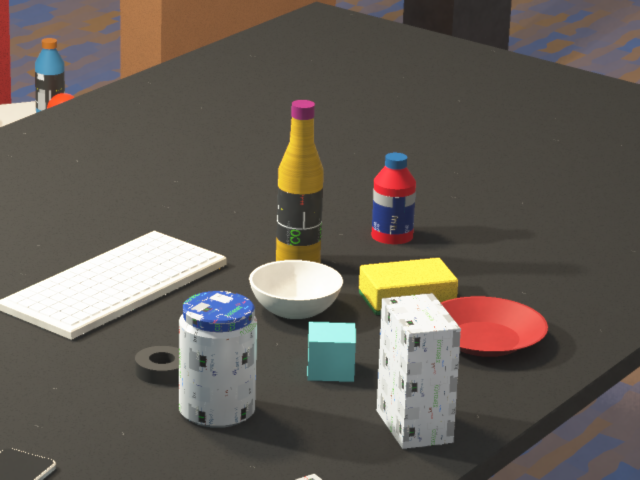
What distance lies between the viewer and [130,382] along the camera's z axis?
2711 mm

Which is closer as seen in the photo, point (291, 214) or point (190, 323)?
point (190, 323)

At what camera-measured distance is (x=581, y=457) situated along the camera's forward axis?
445.2cm

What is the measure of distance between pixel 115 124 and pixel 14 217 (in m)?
0.388

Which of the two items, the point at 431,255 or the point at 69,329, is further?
the point at 431,255

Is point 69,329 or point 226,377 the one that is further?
point 69,329

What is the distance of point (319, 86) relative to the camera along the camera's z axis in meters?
3.680

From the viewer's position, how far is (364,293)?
2.938 meters

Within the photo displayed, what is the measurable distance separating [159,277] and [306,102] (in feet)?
0.984

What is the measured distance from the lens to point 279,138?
3462mm

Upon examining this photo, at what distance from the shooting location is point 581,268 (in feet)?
10.033

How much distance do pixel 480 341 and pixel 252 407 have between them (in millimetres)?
354

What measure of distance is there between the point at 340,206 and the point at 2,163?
51.5cm

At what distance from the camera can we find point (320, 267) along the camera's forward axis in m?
2.935

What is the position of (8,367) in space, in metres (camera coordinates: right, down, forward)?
(-0.379, 0.155, 2.736)

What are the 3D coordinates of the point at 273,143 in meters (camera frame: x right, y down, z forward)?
(-0.071, -0.148, 3.442)

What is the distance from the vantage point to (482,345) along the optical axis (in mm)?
2825
